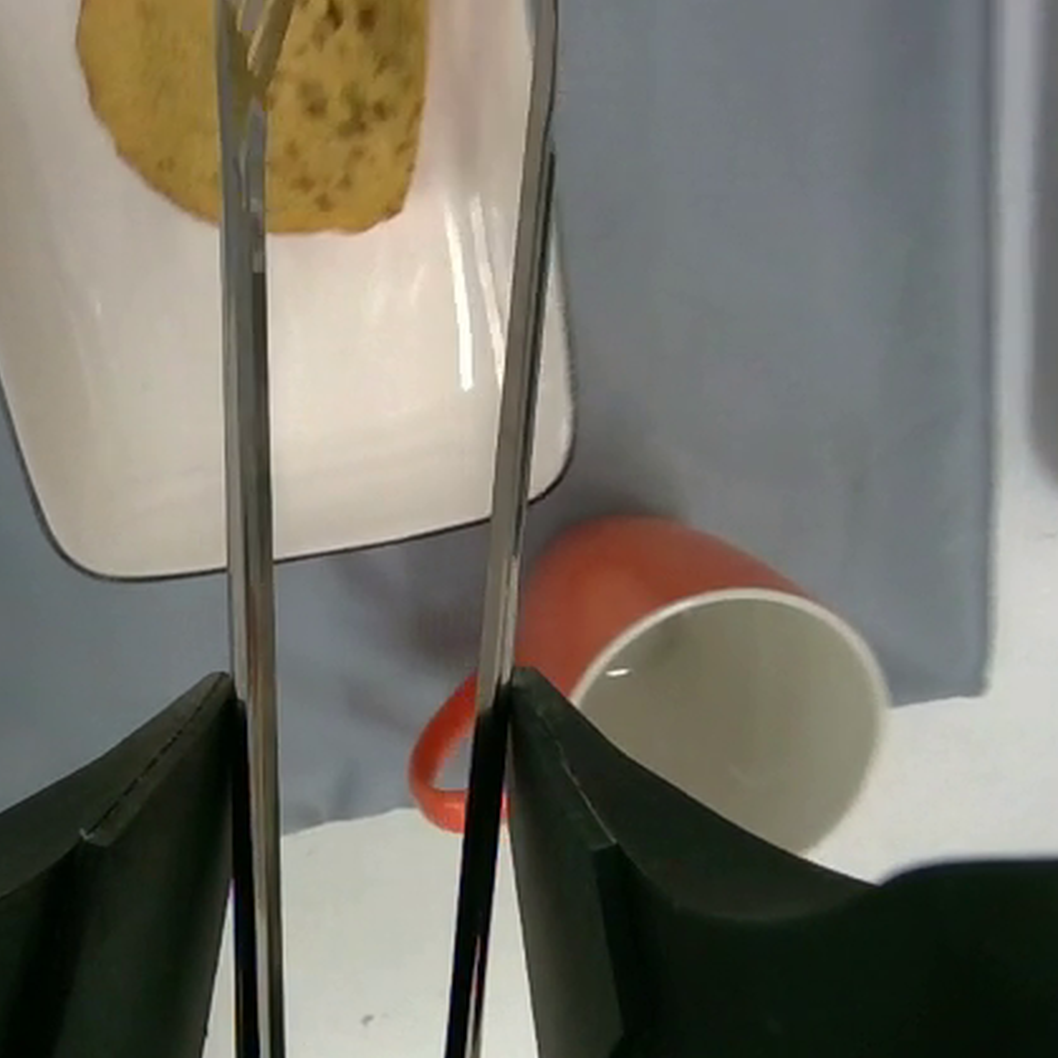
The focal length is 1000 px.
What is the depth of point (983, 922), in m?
0.032
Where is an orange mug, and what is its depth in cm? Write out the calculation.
Pixel: (688, 650)
Edges: (541, 556), (867, 773)
Size in the image = sqrt((867 - 541)^2 + (773 - 556)^2) = 392 px
Actual size ≈ 11.0 cm
Depth = focal length * actual size / size in the image = 1000 * 11.0 / 392 = 28.1 cm
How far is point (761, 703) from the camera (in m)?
0.271
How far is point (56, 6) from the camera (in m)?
0.251
